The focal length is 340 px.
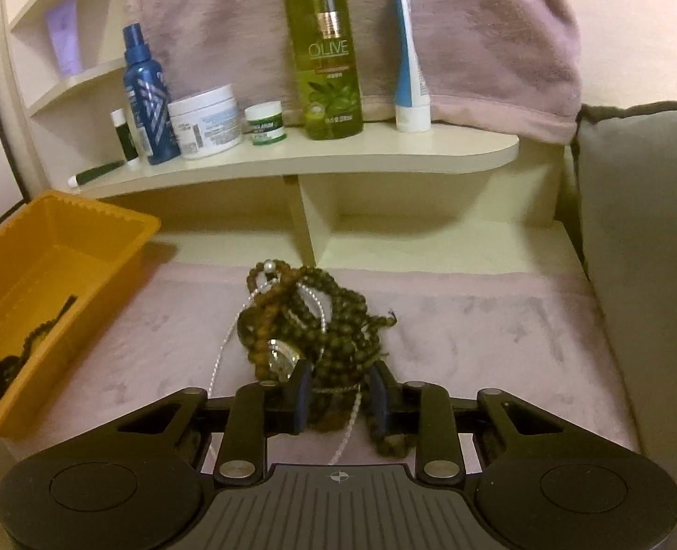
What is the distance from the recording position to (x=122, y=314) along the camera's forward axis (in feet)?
0.922

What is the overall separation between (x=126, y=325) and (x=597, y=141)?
0.420 meters

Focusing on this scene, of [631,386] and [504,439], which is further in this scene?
[631,386]

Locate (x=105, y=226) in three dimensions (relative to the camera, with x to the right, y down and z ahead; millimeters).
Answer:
(-250, -54, 313)

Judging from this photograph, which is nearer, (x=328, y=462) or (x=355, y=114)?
(x=328, y=462)

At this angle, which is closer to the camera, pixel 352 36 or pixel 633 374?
pixel 633 374

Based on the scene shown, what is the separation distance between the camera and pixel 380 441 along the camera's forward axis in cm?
16.5

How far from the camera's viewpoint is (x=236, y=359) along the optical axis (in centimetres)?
22.6

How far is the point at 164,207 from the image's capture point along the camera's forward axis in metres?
0.418

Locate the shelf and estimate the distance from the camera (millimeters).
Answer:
(386, 154), 221 millimeters

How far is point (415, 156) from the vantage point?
0.707 ft

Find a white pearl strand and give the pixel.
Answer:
(216, 364)

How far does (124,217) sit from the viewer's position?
303 millimetres

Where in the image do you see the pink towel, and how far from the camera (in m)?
[480, 335], 0.212 m

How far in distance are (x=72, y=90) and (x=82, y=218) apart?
0.497 feet

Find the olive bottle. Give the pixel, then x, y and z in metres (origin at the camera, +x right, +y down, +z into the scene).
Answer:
[324,50], at (-0.010, -0.163, 0.217)

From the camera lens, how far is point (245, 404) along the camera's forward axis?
0.079 m

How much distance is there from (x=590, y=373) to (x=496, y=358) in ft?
0.216

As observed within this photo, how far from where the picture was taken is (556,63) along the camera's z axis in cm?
20.0

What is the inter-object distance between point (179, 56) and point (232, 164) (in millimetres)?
152

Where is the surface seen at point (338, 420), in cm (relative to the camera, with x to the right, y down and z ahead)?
(0.0, 7.8, 17.7)
